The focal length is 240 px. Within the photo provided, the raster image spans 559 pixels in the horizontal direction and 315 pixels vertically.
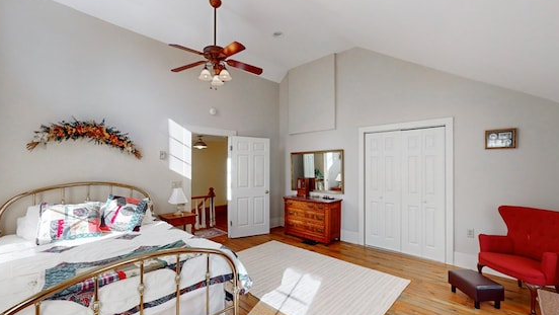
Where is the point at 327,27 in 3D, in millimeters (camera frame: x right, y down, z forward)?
(792, -2120, 4078)

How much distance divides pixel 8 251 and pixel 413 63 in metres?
5.68

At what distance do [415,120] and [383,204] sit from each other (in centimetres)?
156

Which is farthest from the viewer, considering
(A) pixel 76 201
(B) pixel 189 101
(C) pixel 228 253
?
(B) pixel 189 101

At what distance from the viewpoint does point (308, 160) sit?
18.2 feet

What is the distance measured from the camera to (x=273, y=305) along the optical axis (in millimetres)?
2577

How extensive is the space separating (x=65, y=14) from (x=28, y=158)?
2024mm

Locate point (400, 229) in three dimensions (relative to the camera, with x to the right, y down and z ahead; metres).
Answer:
(2.11, 1.26, 4.17)

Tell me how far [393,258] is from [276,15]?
425 cm

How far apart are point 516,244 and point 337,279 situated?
2.23m

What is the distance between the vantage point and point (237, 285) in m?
2.24

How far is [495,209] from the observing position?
3331mm

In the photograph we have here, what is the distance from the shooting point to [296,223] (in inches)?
200

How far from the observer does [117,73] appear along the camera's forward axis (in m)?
3.84

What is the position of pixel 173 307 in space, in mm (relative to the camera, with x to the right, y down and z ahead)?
(-892, 1268, 1997)

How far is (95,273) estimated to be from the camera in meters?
1.50

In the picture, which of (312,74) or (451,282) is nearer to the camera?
(451,282)

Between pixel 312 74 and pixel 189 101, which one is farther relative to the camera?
pixel 312 74

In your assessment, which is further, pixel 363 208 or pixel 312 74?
pixel 312 74

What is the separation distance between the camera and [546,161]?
3.03 meters

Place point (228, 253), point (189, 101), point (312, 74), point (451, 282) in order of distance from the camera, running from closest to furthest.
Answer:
point (228, 253) → point (451, 282) → point (189, 101) → point (312, 74)

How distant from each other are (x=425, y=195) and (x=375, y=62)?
254 centimetres

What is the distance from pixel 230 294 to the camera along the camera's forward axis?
8.32ft
